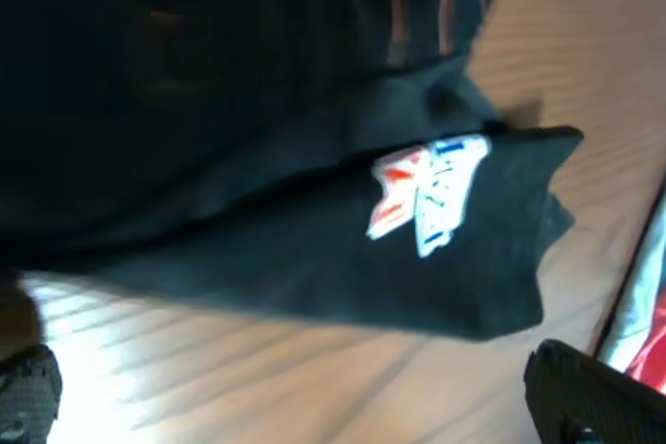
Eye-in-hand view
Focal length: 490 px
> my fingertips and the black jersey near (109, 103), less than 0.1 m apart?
yes
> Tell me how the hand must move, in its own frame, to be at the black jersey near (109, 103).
left: 0.035 m, up: 0.046 m, forward: 0.023 m
